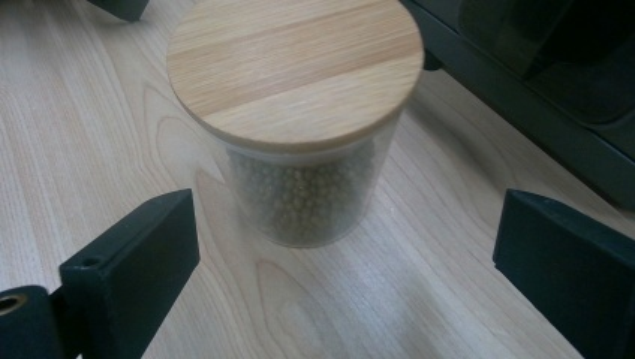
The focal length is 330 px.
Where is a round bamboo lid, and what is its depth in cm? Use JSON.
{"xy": [294, 71], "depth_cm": 7.7}
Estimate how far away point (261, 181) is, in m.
0.089
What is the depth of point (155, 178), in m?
0.144
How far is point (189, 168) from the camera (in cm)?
14.6
